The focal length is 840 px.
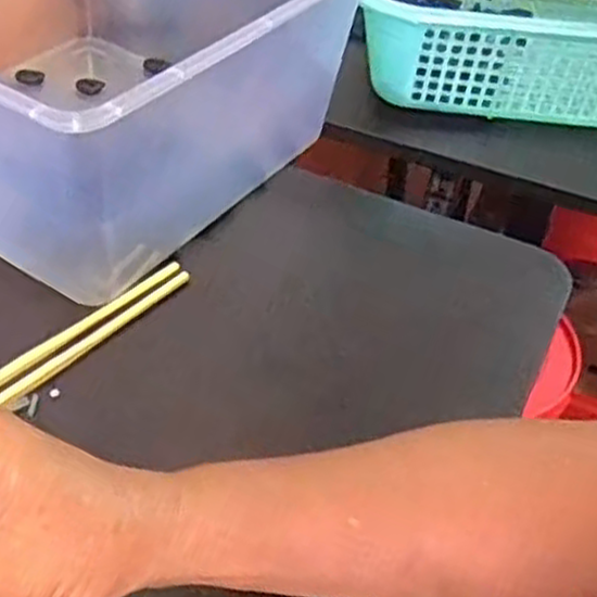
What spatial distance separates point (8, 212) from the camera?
45.7cm

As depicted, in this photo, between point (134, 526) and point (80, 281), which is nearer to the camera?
point (134, 526)

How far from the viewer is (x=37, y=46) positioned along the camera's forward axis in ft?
2.314

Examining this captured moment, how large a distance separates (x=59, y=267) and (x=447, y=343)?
0.762 ft

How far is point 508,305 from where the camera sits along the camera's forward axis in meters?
0.515

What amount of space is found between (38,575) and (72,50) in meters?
0.539

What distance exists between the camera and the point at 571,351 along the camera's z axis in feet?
3.219

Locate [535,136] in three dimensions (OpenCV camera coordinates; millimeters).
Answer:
(184, -126, 640)

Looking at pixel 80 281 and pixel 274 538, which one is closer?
pixel 274 538

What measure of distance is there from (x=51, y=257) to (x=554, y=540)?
0.956ft

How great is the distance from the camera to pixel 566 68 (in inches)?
23.21

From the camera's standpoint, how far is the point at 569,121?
639mm

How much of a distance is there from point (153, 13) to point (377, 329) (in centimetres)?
38.9

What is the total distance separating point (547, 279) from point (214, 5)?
1.215 feet

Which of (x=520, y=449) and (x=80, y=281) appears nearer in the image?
(x=520, y=449)

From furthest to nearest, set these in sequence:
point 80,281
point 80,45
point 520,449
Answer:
point 80,45
point 80,281
point 520,449

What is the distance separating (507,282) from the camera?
52.2 centimetres

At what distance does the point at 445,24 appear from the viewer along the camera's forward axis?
22.16 inches

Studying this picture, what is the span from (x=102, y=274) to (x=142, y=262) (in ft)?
0.124

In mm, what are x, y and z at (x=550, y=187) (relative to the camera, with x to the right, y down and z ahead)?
(180, -80, 593)

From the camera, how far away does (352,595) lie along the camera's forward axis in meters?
0.341

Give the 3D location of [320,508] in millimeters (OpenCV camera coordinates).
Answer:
(8, 78, 322)

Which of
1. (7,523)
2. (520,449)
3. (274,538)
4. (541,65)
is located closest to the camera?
(7,523)
